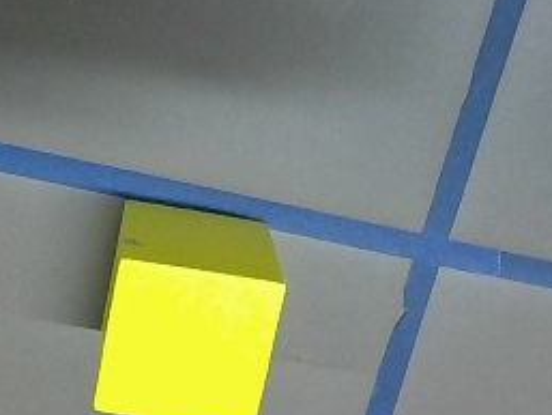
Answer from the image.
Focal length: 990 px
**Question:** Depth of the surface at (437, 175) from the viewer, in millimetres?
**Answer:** 335

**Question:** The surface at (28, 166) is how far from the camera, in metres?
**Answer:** 0.32

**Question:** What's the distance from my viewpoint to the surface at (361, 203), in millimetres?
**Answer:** 335

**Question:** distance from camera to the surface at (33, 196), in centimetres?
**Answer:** 32

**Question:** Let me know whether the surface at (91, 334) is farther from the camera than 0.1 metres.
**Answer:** yes

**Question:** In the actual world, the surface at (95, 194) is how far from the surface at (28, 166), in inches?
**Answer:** 1

